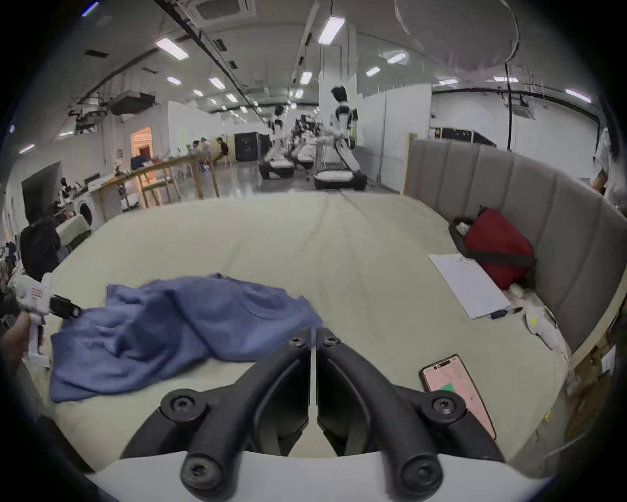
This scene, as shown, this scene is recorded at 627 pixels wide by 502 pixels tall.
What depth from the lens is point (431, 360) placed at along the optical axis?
206mm

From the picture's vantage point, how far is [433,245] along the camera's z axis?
1.556 ft

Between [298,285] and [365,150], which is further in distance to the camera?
[365,150]

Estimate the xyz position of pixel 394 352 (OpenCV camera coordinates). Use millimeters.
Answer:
(117, 146, 226)

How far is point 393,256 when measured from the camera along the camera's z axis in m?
0.43

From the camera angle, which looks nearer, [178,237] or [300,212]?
[178,237]

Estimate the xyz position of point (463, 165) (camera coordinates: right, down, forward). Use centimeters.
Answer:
(56.6, -32.4, 49.6)

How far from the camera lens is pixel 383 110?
238.1 cm

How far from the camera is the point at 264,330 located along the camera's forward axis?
240 millimetres

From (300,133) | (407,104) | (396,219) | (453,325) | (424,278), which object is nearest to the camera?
(453,325)

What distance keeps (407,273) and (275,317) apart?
0.29 meters

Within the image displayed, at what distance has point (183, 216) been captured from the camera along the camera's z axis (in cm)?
68.6

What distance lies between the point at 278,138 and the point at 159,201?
8.578 ft

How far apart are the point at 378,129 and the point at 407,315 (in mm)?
3402

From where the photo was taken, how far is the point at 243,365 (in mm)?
207

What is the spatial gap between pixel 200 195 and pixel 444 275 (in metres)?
1.98

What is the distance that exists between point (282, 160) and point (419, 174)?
317.5 centimetres

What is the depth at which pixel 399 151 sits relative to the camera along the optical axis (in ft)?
7.72

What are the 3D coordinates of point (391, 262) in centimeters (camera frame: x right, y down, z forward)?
(18.2, 2.6, 40.9)

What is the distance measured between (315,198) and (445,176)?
59.4 cm

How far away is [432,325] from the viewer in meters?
0.26

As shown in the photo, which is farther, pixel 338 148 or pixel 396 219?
pixel 338 148

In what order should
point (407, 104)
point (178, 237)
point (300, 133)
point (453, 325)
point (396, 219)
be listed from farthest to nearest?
point (300, 133) > point (407, 104) > point (396, 219) > point (178, 237) > point (453, 325)
